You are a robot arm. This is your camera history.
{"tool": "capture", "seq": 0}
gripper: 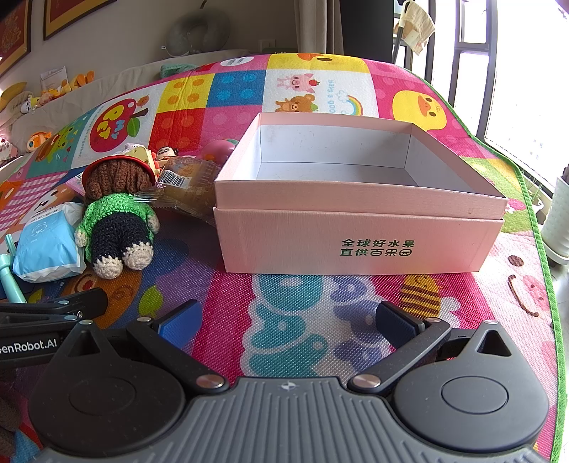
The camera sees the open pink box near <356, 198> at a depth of 12.8 centimetres.
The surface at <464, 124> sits 39.8 centimetres from the camera.
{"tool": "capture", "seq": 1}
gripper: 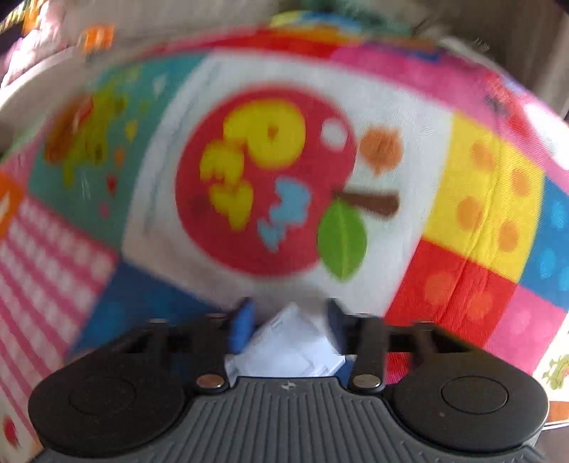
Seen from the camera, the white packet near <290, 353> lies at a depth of 10.9 centimetres.
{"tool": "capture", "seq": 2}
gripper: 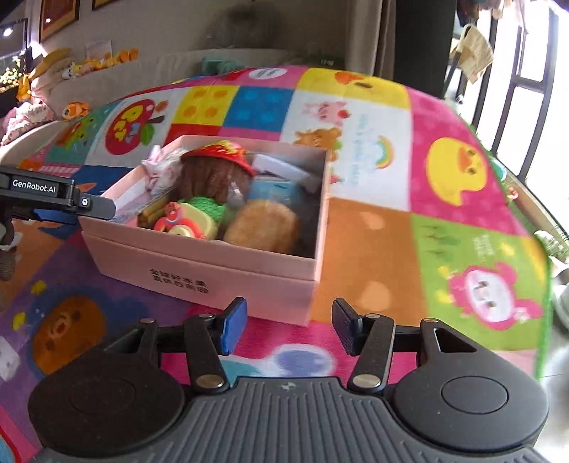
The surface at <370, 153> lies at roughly 36.0 centimetres from the camera.
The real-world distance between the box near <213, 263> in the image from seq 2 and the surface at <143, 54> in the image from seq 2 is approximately 160.7 centimetres.
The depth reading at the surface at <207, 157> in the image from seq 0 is 29.2 centimetres.
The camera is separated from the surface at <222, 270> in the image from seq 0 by 18.0 centimetres.
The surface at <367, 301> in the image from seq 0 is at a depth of 15.8 centimetres.
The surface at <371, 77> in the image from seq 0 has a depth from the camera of 41.4 centimetres.
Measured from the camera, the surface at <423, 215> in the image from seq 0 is 13.6 centimetres away.
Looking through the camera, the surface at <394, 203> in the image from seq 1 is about 15.2 centimetres away.
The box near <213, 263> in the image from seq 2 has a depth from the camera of 16.3 centimetres.
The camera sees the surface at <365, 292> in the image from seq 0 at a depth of 16.4 centimetres.
